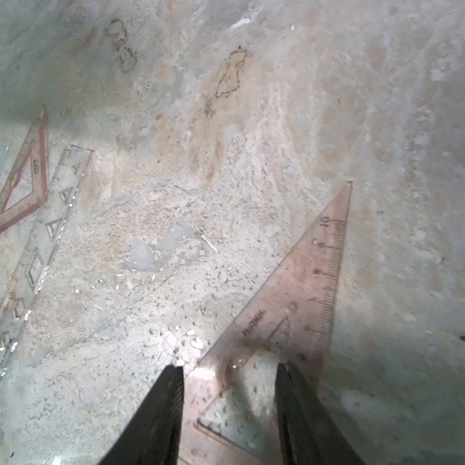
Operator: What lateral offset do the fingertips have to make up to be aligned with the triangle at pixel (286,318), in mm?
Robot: Right 24 millimeters.
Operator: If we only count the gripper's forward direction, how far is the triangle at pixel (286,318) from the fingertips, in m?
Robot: 0.015 meters.
